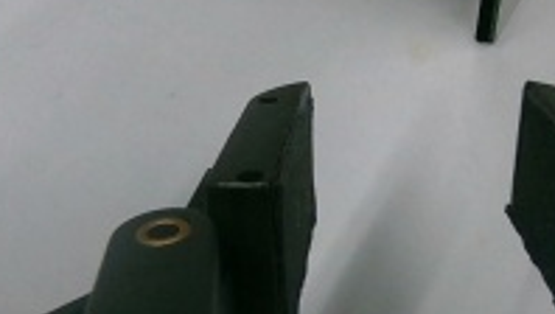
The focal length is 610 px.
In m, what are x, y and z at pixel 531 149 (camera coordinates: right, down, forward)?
(0.040, -0.001, 0.091)

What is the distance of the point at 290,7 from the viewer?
171mm

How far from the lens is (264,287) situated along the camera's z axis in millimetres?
80

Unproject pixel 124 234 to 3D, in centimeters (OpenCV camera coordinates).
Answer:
(-1.8, 0.9, 7.7)

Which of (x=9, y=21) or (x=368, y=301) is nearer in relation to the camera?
(x=368, y=301)

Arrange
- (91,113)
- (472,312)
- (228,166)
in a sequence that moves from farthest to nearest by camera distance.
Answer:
(91,113)
(472,312)
(228,166)

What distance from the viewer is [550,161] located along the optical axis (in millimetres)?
85

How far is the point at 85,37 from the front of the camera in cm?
16.2

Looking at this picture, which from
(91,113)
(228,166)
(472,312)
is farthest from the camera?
(91,113)

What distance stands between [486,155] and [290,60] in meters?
0.057

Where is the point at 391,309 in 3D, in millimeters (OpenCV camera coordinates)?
(25, 33, 130)

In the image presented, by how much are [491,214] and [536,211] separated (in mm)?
53

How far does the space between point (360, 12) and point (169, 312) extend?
0.414 ft

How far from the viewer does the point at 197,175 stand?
0.474 ft

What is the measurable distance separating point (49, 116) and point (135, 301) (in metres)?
0.096

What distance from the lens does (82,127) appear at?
149 millimetres

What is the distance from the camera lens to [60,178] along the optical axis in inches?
5.62

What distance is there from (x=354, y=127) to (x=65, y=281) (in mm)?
73

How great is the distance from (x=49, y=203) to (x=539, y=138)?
0.103m

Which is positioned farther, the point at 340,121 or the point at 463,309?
the point at 340,121

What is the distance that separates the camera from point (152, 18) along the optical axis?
0.545 feet

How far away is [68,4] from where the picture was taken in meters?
0.167

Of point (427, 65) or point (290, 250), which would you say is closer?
point (290, 250)
